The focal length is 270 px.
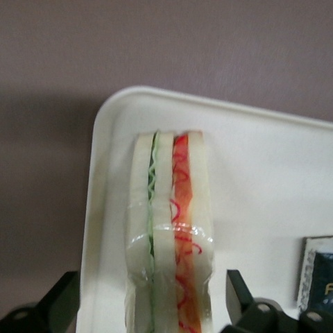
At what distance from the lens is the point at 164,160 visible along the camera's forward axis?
0.540 ft

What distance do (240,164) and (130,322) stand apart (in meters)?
0.132

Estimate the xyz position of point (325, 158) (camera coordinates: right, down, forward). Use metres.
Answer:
(0.129, -0.007, 0.208)

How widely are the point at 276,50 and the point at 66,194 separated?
193mm

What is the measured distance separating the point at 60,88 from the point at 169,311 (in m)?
0.163

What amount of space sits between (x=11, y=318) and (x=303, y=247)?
0.216 metres

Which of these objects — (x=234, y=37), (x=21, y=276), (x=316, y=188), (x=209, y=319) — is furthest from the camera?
(x=21, y=276)

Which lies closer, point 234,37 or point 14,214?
point 234,37

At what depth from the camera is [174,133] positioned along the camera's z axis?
0.203 metres

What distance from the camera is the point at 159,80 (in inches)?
7.75

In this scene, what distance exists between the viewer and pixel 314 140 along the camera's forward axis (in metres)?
0.205

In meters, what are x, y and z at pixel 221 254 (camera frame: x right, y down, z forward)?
(0.048, 0.076, 0.227)

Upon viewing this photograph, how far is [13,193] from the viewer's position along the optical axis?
0.217m

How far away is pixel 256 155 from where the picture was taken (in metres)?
0.208

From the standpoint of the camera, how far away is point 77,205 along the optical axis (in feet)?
0.720

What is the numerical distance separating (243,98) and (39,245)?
201mm

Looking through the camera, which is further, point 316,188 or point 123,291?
point 123,291

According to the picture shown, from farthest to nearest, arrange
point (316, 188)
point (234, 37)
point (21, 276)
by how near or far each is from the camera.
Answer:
point (21, 276) → point (316, 188) → point (234, 37)

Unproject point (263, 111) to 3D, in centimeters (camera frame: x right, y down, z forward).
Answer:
(7.3, -4.1, 19.9)

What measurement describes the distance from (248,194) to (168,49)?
0.126 m

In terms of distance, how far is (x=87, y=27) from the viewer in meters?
0.189

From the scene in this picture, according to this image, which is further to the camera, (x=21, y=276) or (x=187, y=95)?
(x=21, y=276)

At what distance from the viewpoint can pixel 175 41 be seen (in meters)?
0.191
